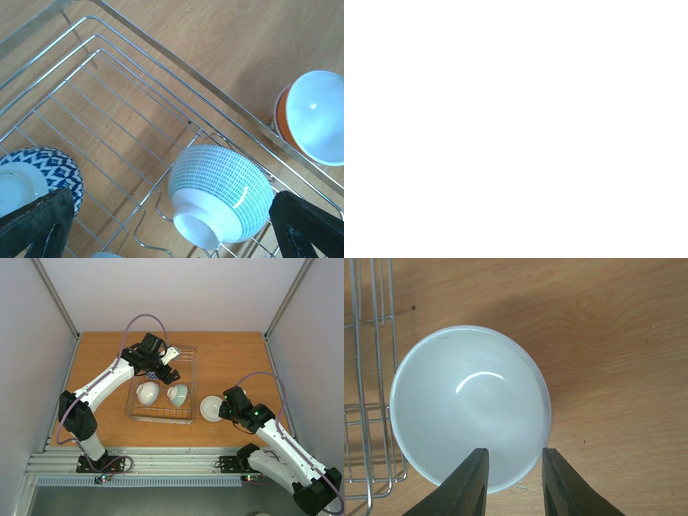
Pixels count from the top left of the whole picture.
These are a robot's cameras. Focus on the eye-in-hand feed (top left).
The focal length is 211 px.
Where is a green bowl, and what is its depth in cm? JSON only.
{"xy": [220, 193], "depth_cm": 17.9}
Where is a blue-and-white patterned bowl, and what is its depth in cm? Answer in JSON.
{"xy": [43, 172], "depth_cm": 22.4}
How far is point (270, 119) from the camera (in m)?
0.296
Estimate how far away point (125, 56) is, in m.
0.282
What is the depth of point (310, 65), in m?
0.363
